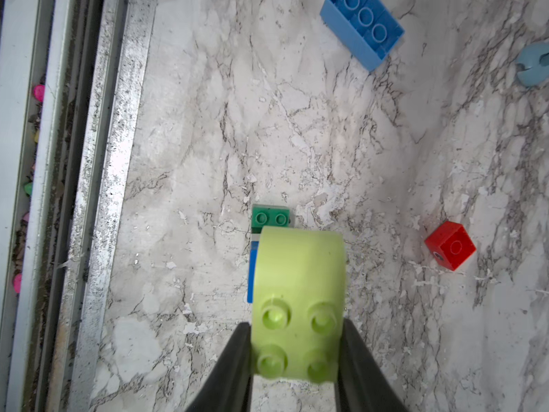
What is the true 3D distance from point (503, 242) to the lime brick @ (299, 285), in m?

0.304 m.

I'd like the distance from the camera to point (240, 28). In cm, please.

19.3 cm.

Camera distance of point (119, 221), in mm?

203 mm.

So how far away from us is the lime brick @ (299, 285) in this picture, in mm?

75 mm.

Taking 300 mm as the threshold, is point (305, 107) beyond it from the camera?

No.

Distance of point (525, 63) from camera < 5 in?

No.

